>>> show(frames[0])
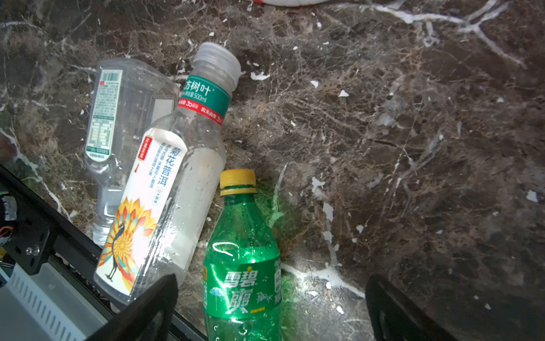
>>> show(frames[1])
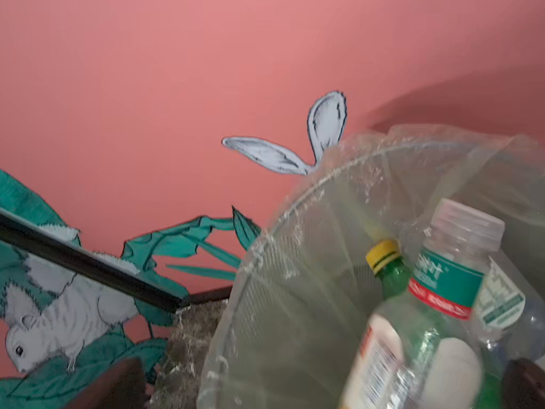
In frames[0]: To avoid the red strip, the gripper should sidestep right.
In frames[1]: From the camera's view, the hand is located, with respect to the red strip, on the left.
